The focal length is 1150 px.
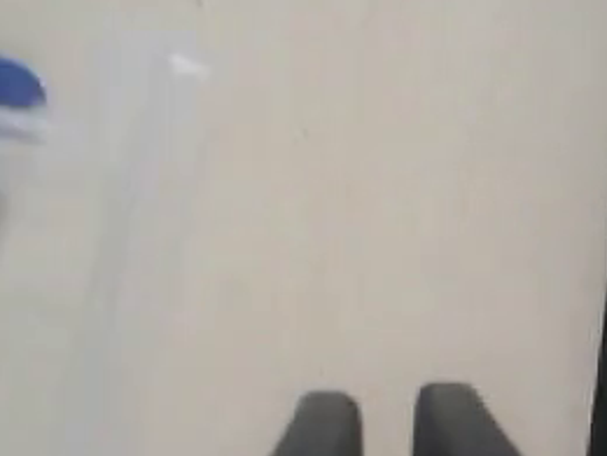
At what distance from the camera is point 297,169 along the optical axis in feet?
1.154

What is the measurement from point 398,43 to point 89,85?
9.6cm

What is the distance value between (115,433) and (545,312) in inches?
5.21

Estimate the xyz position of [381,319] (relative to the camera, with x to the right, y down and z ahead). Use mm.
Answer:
(23, 27, 343)

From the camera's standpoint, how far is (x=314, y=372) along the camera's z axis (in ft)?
1.119

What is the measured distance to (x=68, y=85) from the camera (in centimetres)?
36.0

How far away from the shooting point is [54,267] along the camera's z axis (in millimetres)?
350

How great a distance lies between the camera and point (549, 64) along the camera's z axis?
1.160 feet

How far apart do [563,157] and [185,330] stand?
0.414 ft

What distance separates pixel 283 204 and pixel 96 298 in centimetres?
6.2

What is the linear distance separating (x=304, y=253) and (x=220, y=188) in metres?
0.033

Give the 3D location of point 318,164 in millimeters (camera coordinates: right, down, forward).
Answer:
(5, -19, 352)

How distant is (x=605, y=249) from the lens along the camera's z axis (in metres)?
0.344

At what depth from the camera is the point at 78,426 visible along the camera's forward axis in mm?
342

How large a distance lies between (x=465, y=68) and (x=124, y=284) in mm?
123

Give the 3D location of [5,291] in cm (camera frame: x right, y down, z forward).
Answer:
(-8.8, 1.9, 34.9)

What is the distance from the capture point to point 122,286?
348mm

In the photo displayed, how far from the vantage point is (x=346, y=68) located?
356 millimetres
